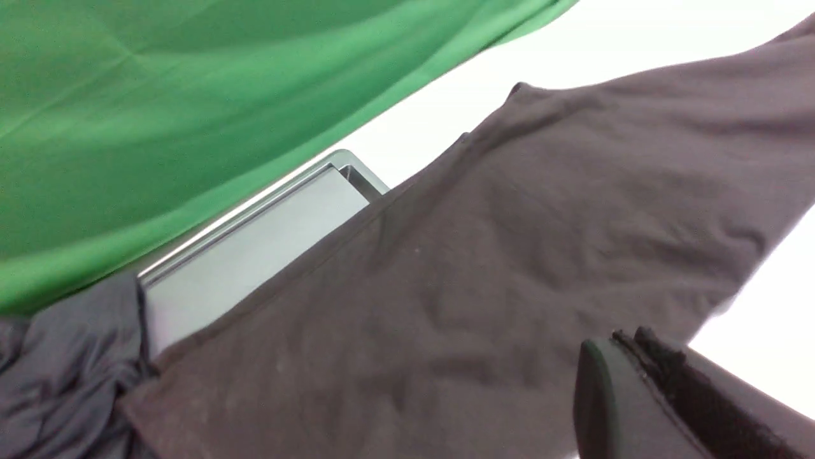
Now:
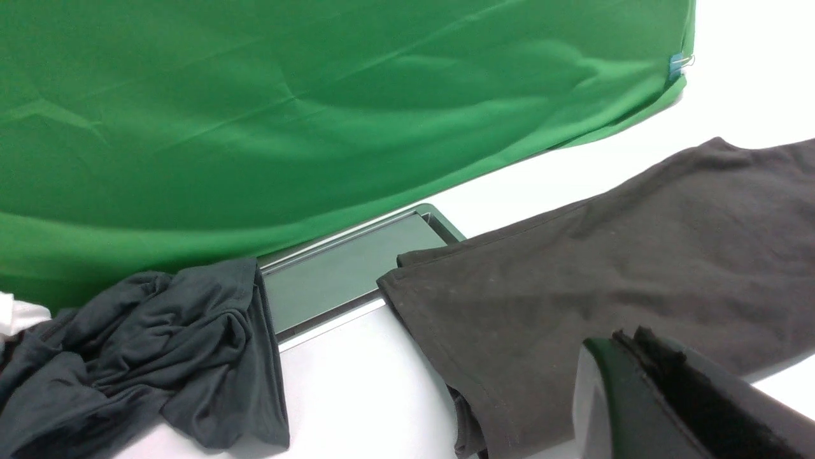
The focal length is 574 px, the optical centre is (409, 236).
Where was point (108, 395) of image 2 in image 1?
out of view
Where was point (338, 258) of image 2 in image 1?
[244, 245]
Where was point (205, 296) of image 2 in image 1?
[78, 353]
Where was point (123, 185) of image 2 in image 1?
out of view
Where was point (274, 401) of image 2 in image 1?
out of view
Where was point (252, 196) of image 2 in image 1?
[108, 194]
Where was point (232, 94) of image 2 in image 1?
[35, 70]
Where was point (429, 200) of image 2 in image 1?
[345, 142]
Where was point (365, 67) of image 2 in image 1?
out of view
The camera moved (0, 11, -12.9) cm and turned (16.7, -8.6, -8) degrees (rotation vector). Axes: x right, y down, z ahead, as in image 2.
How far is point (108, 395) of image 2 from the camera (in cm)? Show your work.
Same point in image 1: out of view, so can't triangulate
Depth by eye ≈ 44.9 cm
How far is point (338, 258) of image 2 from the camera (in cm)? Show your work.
Same point in image 1: (244, 245)
Lens distortion: small
Without the rotation = (244, 245) rotated by (-16.7, 8.6, 8) degrees = (318, 397)
Shift in y = 397 - 258 = 139 px
Pixels from centre = 397 - 236 = 161 px
Depth = (focal length · move down - pixels from centre · move ahead) / shift = (574 · 11 - 161 · (-12.9)) / 139 = (6314 - (-2076.9)) / 139 = 8390.9 / 139 = 60.4 cm
